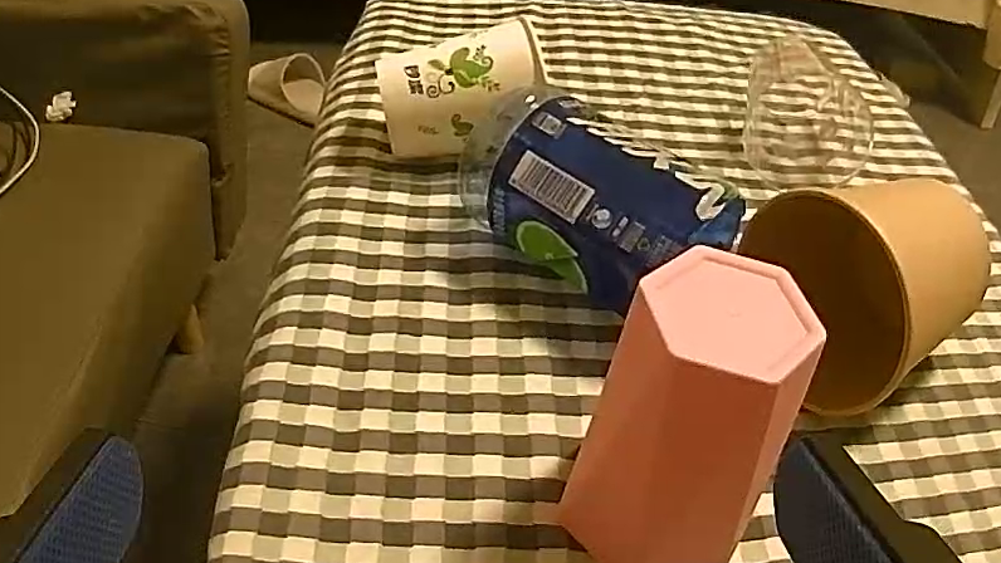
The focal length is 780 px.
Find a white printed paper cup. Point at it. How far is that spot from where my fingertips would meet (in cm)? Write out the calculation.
Where the fingertips would meet: at (455, 420), depth ≈ 13.1 cm
White printed paper cup: at (453, 99), depth ≈ 37.3 cm
Ahead = object depth - fingertip depth = 37.3 - 13.1 = 24.2 cm
Right of the fingertips ≈ -0.1 cm
Down from the fingertips ≈ -9.2 cm
Distance = √(ahead² + right² + down²) = √(24.2² + (-0.1)² + (-9.2)²) = 25.9 cm
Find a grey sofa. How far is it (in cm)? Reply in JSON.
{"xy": [13, 322], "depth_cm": 57.6}
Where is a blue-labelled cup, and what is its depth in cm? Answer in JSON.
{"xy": [591, 213], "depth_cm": 29.6}
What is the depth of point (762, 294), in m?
0.200
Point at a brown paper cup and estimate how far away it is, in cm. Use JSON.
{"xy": [874, 282], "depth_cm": 31.7}
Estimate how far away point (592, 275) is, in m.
0.306
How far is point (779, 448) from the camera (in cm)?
20.0
